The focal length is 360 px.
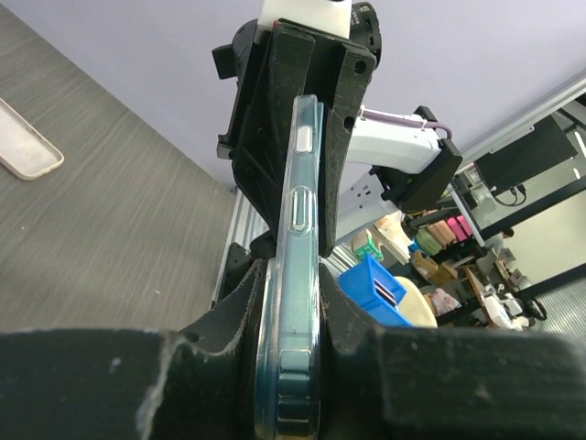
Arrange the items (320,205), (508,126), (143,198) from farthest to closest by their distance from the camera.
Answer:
(508,126)
(143,198)
(320,205)

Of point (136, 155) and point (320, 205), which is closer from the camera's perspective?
point (320, 205)

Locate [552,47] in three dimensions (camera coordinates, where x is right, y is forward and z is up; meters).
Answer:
(0.490, 0.674, 0.331)

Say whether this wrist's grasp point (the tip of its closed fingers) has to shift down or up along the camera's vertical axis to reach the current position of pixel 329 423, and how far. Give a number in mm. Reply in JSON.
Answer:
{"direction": "down", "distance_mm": 21}

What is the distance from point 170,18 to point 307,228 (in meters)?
0.712

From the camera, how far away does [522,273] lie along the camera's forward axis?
4621mm

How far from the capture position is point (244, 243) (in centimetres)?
77.0

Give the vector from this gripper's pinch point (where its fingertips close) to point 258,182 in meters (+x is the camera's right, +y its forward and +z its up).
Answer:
(-0.020, 0.086, 0.044)

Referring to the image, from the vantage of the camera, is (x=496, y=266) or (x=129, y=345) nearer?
(x=129, y=345)

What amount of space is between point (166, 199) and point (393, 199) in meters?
0.405

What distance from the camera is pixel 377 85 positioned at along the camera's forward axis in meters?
0.723

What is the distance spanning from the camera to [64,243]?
1.530 ft

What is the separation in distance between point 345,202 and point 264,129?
13.62 inches

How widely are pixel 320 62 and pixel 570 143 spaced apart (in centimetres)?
92.6

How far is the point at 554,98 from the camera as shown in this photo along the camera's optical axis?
716mm

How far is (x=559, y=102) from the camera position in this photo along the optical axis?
721 mm

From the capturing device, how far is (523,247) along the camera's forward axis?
15.391 feet

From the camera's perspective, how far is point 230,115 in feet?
2.530

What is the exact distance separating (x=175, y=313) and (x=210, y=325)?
0.505 m

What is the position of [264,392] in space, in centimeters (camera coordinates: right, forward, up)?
(-0.6, 7.4, -3.5)

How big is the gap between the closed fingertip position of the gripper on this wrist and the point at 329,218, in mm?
62

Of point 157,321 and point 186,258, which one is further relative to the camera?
point 186,258

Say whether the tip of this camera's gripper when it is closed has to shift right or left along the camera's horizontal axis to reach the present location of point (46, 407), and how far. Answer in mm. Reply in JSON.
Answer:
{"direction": "left", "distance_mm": 17}

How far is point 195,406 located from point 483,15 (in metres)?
0.802

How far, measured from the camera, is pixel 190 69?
713 mm

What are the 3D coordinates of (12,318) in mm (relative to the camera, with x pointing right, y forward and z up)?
(-301, 380, -103)

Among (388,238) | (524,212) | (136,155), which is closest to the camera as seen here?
(136,155)
